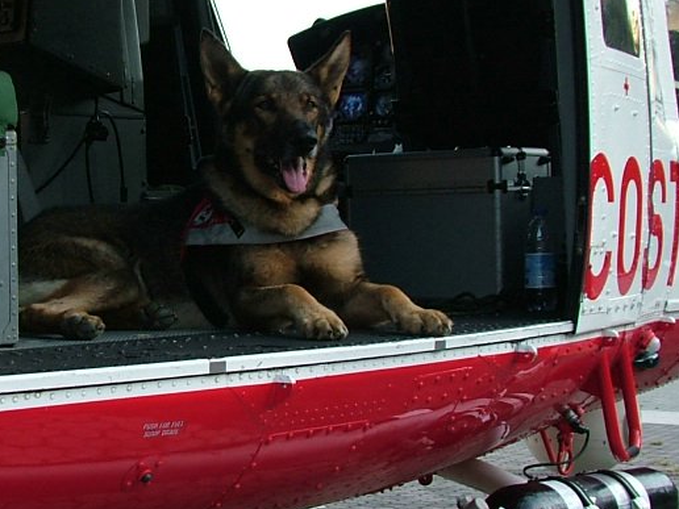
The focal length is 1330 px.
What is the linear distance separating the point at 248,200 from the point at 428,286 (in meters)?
1.15

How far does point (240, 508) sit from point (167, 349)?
491mm

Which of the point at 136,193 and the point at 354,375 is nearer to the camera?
the point at 354,375

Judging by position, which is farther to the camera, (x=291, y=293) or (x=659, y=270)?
(x=659, y=270)

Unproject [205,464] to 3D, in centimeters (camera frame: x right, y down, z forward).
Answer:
(-33, 53, 333)

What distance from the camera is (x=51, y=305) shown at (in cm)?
434

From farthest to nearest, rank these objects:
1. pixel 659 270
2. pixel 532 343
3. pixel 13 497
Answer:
pixel 659 270, pixel 532 343, pixel 13 497

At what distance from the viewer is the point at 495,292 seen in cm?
529

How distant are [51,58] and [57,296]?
1.76 metres

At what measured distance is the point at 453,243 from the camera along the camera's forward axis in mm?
5364

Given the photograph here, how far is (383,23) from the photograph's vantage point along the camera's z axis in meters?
6.73

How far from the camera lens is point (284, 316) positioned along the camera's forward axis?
4.31 m

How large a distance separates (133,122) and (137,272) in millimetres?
1842

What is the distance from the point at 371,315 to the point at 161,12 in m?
3.13

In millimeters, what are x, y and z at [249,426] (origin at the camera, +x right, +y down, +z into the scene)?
(-230, 438, 3392)

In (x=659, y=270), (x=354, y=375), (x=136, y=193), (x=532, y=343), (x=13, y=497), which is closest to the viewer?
(x=13, y=497)

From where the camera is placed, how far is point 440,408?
4157mm

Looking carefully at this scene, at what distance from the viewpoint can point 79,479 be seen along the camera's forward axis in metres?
3.00

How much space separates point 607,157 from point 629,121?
26 centimetres

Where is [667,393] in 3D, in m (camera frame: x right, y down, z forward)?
(3.67, 1.57, 15.64)

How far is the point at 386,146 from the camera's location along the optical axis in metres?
6.50

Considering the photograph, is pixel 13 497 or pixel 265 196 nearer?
pixel 13 497

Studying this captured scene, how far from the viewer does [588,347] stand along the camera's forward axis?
478cm
